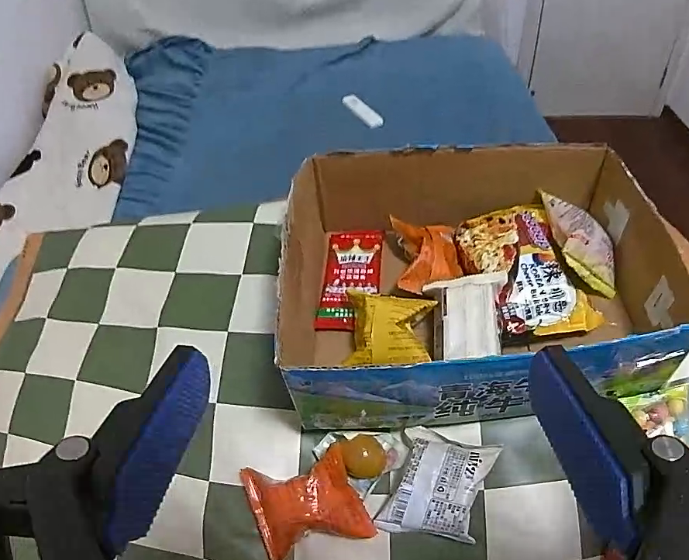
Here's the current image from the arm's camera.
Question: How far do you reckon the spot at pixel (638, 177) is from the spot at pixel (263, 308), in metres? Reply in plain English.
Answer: The spot at pixel (638, 177) and the spot at pixel (263, 308) sit about 1.87 meters from each other.

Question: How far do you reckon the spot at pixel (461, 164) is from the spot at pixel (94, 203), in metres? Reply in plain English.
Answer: The spot at pixel (461, 164) and the spot at pixel (94, 203) sit about 0.95 meters from each other.

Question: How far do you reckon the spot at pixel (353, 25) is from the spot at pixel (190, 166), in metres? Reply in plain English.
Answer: The spot at pixel (353, 25) and the spot at pixel (190, 166) sit about 0.79 meters from each other.

